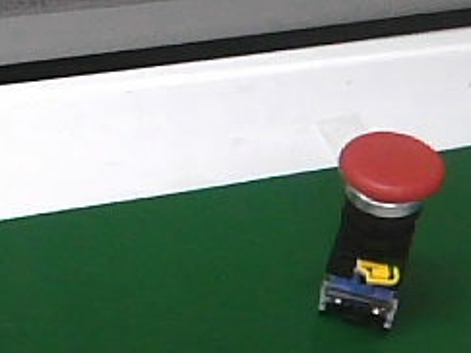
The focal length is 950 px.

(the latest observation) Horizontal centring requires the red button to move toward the left.
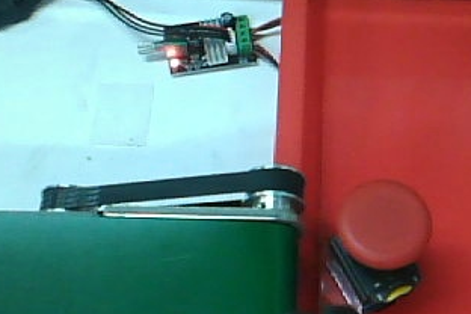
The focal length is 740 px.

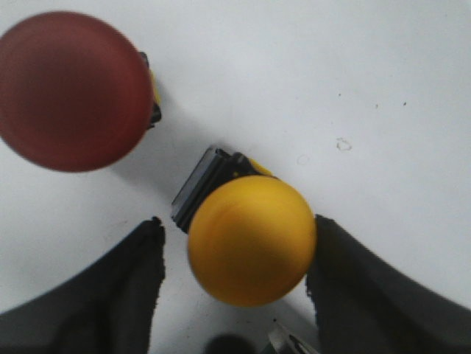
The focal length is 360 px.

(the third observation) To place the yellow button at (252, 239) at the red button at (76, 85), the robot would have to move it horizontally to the left in the image.
